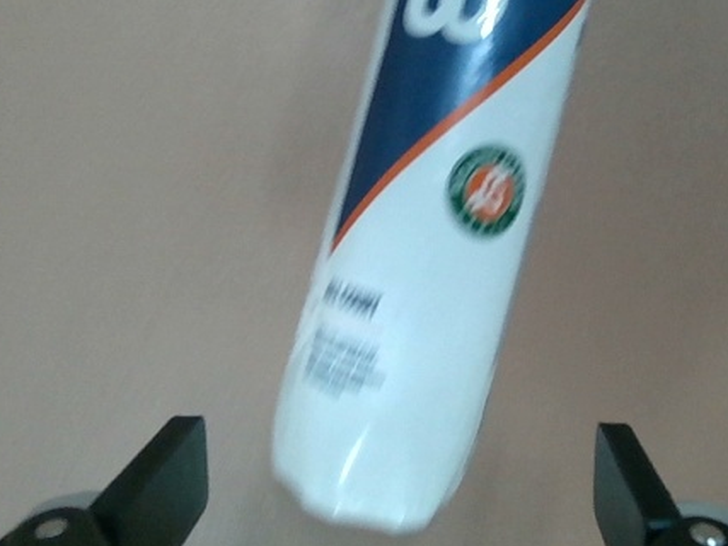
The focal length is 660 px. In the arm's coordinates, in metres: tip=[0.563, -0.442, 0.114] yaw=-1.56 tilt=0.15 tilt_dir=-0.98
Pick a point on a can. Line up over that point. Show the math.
Can: at (391, 367)
Where the gripper would land: (393, 404)
Error right in the image ≈ -0.001 m
Error up in the image ≈ 0.012 m
Image right, in the arm's axes = (cos(yaw), sin(yaw)) = (cos(-1.56), sin(-1.56)) = (0.011, -1.000)
Image up, in the arm's axes = (-sin(yaw), cos(yaw)) = (1.000, 0.011)
Move = error right · image right + error up · image up = -0.001 · (0.011, -1.000) + 0.012 · (1.000, 0.011) = (0.012, 0.001) m
Goal = tip + move = (0.563, -0.442) + (0.012, 0.001) = (0.575, -0.441) m
Distance to move = √(0.012² + 0.001²) = 0.012 m
Lined up to begin with (within 0.02 m)? 0.012 < 0.02, so yes
